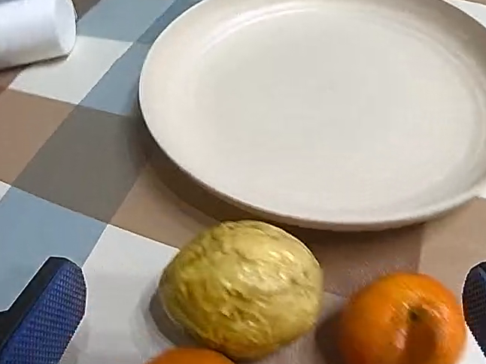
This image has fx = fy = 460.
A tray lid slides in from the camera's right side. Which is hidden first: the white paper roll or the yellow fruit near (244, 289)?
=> the yellow fruit
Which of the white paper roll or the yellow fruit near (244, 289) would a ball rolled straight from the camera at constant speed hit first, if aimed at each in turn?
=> the yellow fruit
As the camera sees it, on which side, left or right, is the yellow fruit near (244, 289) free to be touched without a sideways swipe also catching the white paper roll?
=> right
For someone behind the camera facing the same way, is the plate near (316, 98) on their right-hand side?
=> yes
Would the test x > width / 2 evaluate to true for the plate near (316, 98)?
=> yes
